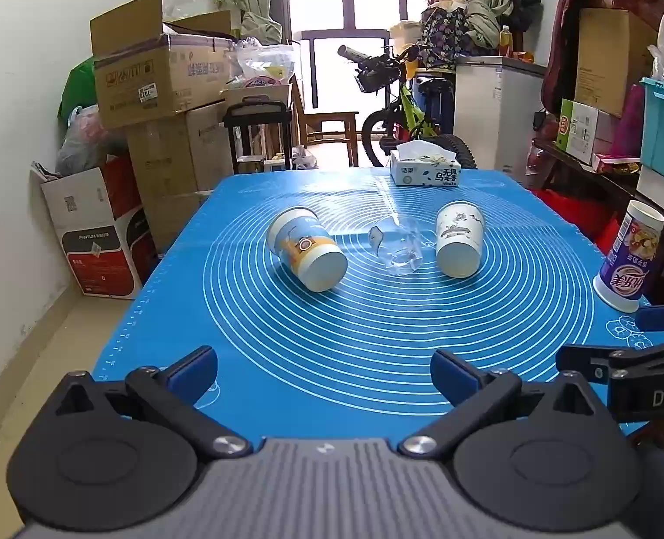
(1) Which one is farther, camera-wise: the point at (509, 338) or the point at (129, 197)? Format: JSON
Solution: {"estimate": "point at (129, 197)"}
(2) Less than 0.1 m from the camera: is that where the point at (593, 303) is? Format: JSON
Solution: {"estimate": false}
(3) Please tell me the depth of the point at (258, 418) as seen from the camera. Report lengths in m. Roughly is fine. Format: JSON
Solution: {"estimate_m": 0.22}
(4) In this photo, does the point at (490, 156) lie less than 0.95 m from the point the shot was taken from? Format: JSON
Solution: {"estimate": false}
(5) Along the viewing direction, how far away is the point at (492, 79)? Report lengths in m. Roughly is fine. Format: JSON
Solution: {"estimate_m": 1.25}
